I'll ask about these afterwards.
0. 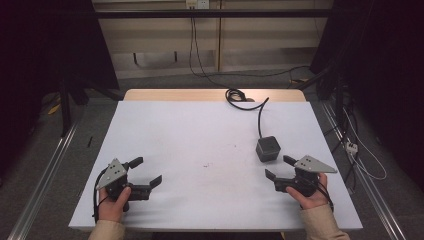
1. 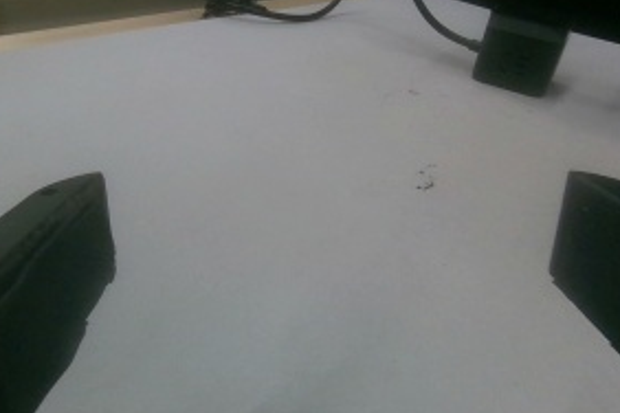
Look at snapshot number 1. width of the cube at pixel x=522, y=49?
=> approximately 57 mm
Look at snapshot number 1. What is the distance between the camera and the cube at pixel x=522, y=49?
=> approximately 370 mm
